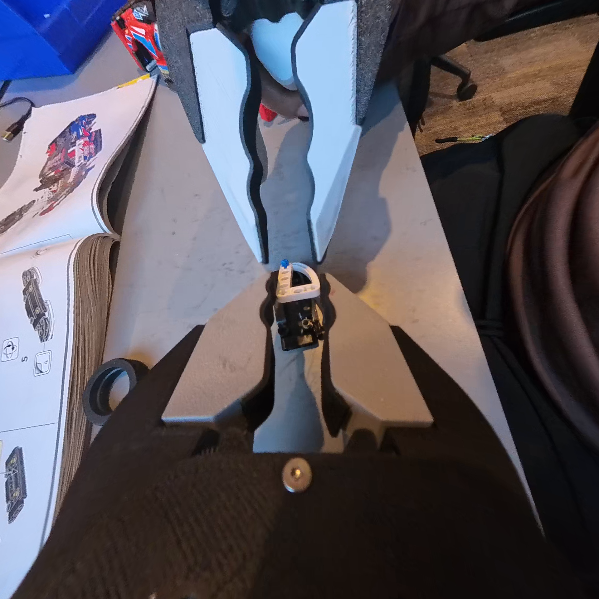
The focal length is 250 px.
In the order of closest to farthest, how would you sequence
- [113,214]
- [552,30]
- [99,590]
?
1. [99,590]
2. [113,214]
3. [552,30]

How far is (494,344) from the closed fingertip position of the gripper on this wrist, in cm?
19.8

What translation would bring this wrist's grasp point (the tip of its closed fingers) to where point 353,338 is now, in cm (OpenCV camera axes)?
(1.9, 2.9, -6.4)

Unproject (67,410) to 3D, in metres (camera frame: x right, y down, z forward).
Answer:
(-0.152, 0.072, 0.164)

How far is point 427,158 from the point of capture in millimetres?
309

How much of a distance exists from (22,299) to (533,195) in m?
0.443

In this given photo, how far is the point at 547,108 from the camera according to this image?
966 millimetres

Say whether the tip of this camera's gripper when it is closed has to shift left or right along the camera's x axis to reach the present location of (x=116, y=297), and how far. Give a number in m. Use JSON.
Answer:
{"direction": "left", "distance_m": 0.155}

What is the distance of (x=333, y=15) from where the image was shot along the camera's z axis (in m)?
0.097

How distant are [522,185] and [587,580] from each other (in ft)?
1.045

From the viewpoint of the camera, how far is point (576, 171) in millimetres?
178

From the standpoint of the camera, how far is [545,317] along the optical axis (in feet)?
0.612

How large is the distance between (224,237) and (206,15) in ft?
0.416

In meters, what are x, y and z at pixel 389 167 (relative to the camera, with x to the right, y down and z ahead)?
(0.071, -0.104, 0.197)

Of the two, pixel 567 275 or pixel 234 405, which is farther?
pixel 567 275

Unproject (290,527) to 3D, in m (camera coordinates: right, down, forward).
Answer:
(-0.001, 0.039, 0.043)

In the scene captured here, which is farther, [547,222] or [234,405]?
[547,222]

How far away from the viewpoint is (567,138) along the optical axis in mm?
242

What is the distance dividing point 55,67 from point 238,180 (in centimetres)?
51.4

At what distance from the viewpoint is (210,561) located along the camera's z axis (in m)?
0.040

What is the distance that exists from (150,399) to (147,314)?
155mm

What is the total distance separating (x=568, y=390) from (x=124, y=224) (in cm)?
39.0

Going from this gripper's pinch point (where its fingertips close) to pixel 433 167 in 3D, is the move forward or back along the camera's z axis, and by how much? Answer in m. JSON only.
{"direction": "forward", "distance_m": 0.144}

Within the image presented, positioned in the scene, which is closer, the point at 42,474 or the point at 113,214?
the point at 42,474

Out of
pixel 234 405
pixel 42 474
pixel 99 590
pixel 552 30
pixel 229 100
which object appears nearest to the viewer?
pixel 99 590

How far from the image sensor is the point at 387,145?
20.5 centimetres

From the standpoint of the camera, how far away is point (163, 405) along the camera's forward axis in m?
0.066
